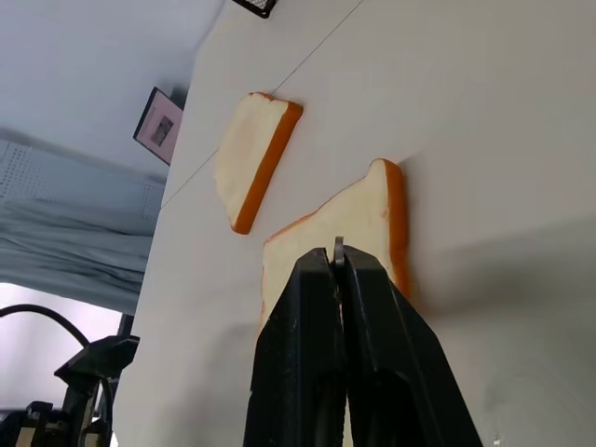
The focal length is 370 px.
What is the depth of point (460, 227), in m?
0.130
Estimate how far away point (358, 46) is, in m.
0.230
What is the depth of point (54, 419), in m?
0.238
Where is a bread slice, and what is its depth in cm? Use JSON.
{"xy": [255, 140], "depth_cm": 31.1}
